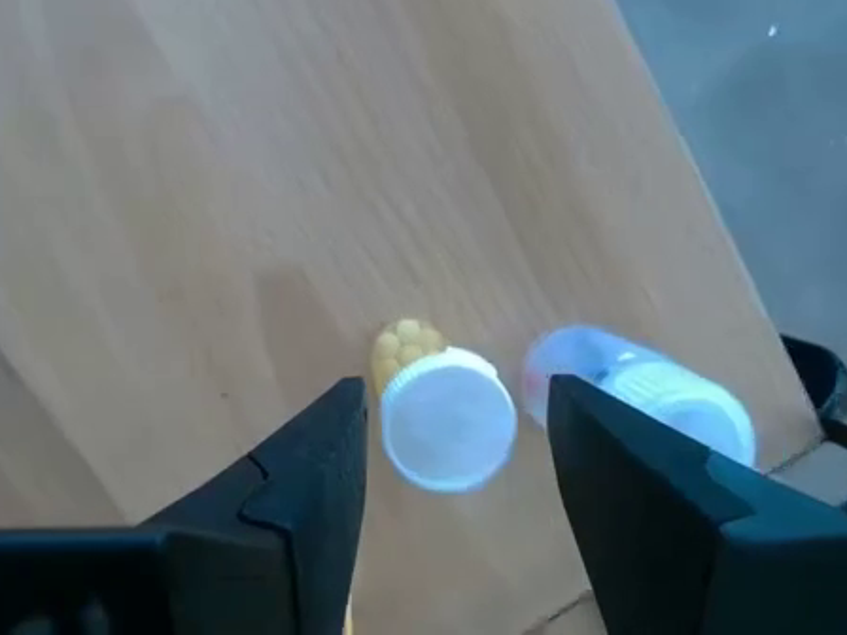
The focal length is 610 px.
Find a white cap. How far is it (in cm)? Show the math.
Position in the image: (449, 420)
Endpoints: (416, 361), (479, 486)
Size in pixels = √((479 − 416)² + (486 − 361)²) = 140 px
Real size ≈ 2.7 cm
Depth = focal length × real size ÷ size in pixels = 610 × 2.7 ÷ 140 = 11.8 cm
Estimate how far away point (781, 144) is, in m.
1.231
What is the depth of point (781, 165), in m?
1.237
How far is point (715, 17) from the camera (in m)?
1.174
